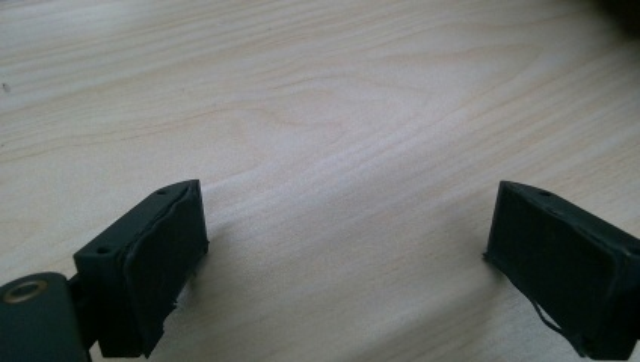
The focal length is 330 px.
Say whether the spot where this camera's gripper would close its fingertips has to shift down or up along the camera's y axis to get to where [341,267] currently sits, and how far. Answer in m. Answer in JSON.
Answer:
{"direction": "down", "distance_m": 0.019}

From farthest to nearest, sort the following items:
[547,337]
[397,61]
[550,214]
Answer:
[397,61] → [547,337] → [550,214]

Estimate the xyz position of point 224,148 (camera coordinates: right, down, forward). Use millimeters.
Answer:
(-33, -11, 115)

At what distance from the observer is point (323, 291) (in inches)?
3.68

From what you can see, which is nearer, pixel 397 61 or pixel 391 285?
pixel 391 285

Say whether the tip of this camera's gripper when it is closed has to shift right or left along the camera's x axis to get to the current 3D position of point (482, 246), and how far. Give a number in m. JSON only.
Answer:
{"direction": "right", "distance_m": 0.040}

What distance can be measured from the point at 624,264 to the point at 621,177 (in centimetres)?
7.9

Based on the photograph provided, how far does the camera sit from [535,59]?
13.6cm

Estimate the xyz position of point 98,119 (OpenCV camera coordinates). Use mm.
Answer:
(-82, -22, 121)

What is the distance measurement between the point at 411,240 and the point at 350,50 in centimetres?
8.4

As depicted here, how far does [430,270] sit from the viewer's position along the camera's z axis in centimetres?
9.6

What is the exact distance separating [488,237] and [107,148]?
0.130 m

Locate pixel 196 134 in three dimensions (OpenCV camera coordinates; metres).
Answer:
(-0.044, -0.016, 0.118)

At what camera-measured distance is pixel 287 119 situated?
12.1 centimetres

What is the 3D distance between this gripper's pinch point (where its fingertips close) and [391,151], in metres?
0.023

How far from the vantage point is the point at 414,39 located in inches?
5.56

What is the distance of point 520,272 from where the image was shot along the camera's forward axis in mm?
78

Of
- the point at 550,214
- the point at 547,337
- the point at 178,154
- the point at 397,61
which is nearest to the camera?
the point at 550,214

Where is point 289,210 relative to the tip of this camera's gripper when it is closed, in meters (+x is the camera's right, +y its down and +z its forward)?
(-0.020, 0.003, -0.008)

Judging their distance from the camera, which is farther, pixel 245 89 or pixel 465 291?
pixel 245 89

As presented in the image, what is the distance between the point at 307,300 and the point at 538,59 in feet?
0.443

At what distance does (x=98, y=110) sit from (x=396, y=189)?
0.114 metres

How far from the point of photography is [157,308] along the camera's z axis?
66 millimetres

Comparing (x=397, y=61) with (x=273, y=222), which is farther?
(x=397, y=61)

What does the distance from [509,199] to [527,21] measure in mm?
113

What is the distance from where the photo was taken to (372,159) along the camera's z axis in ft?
0.373

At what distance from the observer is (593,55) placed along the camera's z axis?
0.137 meters
